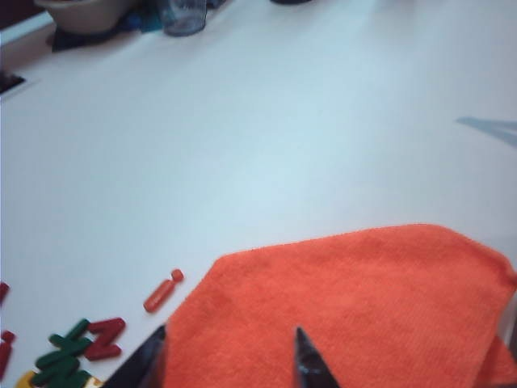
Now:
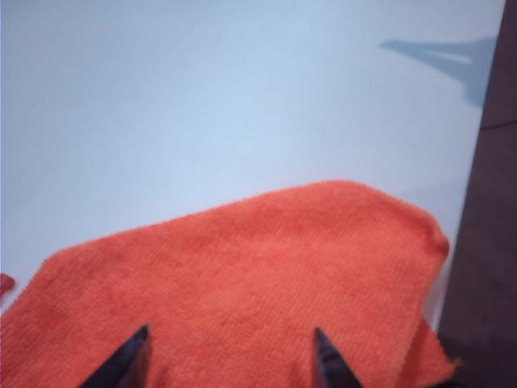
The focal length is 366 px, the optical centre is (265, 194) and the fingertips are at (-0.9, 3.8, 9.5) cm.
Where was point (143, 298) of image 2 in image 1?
[284, 293]
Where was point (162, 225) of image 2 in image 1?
[294, 244]
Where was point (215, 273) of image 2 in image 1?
[334, 282]
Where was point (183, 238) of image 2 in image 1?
[309, 255]
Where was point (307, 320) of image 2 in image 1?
[409, 321]
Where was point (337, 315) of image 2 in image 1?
[431, 321]
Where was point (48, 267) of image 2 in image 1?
[218, 265]
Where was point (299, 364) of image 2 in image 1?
[405, 349]
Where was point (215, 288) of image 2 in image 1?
[336, 292]
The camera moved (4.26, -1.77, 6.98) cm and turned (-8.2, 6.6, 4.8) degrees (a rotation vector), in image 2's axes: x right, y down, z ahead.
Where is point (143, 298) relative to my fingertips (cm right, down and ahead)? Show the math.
Match in image 1: (284, 293)
Lens distortion: small
Without the rotation = (284, 293) rotated by (8.2, -6.6, -4.8) degrees = (248, 238)
Disparity in x = 248 - 143 = 105 px
Pixels from centre = 248 - 265 = -17 px
Depth = (focal length · move right - pixels from centre · move ahead) / disparity = (366 · 4.26 - (-17) · 6.98) / 105 = (1559.16 - (-118.66)) / 105 = 1677.82 / 105 = 16.0 cm
Right of the camera = (x - centre x) · depth / focal length = (143 - 265) · 16.0 / 366 = -5.3 cm
Down from the camera = (y - centre y) · depth / focal length = (298 - 194) · 16.0 / 366 = 4.5 cm
Offset = (right, down, depth) - fingertips = (-5.3, 4.5, 16.0) - (-0.9, 3.8, 9.5) = (-4.4, 0.7, 6.5) cm
Would the fingertips close on that exact spot? no
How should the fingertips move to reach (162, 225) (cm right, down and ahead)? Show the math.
Match in image 1: (294, 244)
Lens distortion: small
Without the rotation = (294, 244) rotated by (8.2, -6.6, -4.8) degrees = (254, 190)
Disparity in x = 254 - 162 = 92 px
Pixels from centre = 254 - 265 = -11 px
Depth = (focal length · move right - pixels from centre · move ahead) / disparity = (366 · 4.26 - (-11) · 6.98) / 92 = (1559.16 - (-76.78)) / 92 = 1635.94 / 92 = 17.8 cm
Right of the camera = (x - centre x) · depth / focal length = (162 - 265) · 17.8 / 366 = -5.0 cm
Down from the camera = (y - centre y) · depth / focal length = (225 - 194) · 17.8 / 366 = 1.5 cm
Offset = (right, down, depth) - fingertips = (-5.0, 1.5, 17.8) - (-0.9, 3.8, 9.5) = (-4.1, -2.3, 8.3) cm
Would the fingertips close on that exact spot? no
